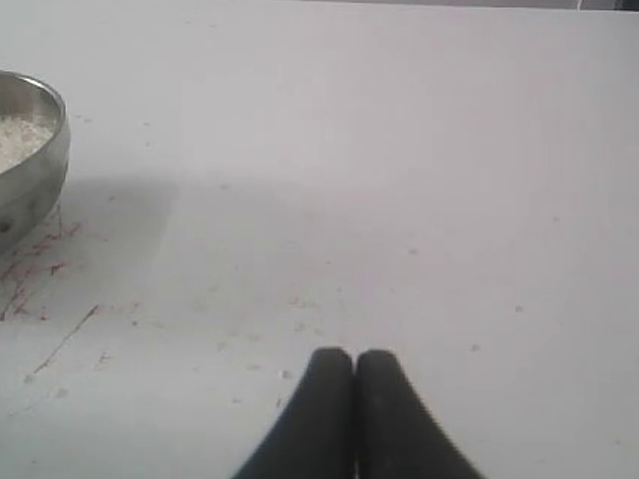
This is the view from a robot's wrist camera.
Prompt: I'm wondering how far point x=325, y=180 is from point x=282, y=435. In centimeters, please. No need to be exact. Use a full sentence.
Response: In the real scene, point x=282, y=435 and point x=325, y=180 are separated by 40 centimeters, point to point.

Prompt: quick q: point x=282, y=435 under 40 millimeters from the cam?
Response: No

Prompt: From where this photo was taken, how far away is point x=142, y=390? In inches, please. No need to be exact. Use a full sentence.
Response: The z-distance from the camera to point x=142, y=390 is 13 inches.

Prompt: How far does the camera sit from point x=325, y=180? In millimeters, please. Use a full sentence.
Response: The camera is separated from point x=325, y=180 by 481 millimeters.

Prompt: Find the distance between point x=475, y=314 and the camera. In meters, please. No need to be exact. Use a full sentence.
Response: The distance between the lens and point x=475, y=314 is 0.38 meters.

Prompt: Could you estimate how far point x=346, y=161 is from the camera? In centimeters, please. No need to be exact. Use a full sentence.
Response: Looking through the camera, point x=346, y=161 is about 50 centimeters away.

